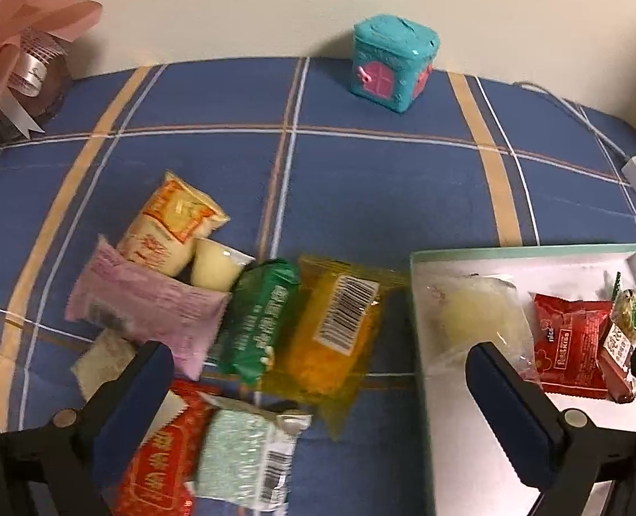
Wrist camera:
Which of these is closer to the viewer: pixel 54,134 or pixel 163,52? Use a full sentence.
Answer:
Between pixel 54,134 and pixel 163,52, the one that comes first in depth is pixel 54,134.
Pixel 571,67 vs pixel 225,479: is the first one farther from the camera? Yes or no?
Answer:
yes
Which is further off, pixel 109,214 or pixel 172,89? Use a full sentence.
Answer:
In terms of distance to the camera, between pixel 109,214 and pixel 172,89 the larger belongs to pixel 172,89.
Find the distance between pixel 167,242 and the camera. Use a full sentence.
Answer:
Relative to the camera, pixel 167,242 sits at a depth of 0.235 m.
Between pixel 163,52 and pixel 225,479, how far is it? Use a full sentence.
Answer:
The distance from pixel 225,479 to pixel 163,52 is 0.495 m.
